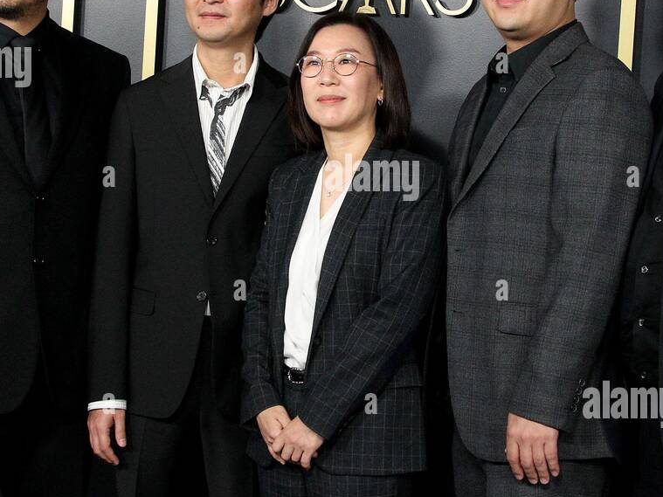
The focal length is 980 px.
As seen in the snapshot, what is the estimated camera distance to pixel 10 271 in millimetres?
2867

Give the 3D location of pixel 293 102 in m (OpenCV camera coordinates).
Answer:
(-0.11, -0.42, 2.82)

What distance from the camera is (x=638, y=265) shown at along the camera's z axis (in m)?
2.40

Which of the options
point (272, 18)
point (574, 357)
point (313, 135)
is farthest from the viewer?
point (272, 18)

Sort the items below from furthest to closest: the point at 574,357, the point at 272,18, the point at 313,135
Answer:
the point at 272,18 > the point at 313,135 > the point at 574,357

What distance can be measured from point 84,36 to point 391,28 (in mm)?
1229

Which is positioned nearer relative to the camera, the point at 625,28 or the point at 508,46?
the point at 508,46

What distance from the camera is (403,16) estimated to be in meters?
3.49

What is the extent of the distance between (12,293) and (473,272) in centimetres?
133

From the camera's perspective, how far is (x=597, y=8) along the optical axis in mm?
3304

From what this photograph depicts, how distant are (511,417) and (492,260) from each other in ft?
1.28

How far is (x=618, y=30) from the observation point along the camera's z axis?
3.28 m

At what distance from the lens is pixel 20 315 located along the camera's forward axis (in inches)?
113

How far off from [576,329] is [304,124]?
38.7 inches

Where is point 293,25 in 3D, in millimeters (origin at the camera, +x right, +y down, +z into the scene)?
(-138, -822, 3596)

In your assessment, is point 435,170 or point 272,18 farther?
point 272,18

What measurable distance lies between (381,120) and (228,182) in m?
0.48

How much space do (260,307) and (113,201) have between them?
0.55 metres

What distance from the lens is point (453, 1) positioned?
3.44m

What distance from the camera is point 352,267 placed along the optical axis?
2.57m

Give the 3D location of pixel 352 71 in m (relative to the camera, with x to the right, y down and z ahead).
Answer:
(0.06, -0.49, 2.66)

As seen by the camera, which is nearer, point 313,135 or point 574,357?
point 574,357

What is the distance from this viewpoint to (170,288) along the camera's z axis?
2835 mm
